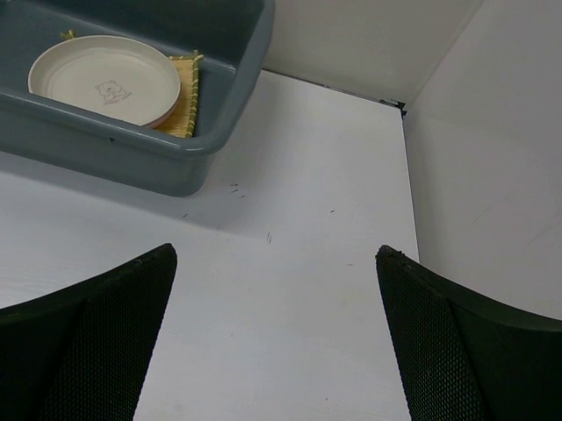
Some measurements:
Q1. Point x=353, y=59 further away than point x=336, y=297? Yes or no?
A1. yes

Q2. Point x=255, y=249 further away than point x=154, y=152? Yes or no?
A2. yes

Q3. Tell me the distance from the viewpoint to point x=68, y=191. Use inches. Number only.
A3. 17.2

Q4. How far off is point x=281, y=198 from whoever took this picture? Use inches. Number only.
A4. 20.3

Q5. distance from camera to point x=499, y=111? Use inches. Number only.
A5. 18.1

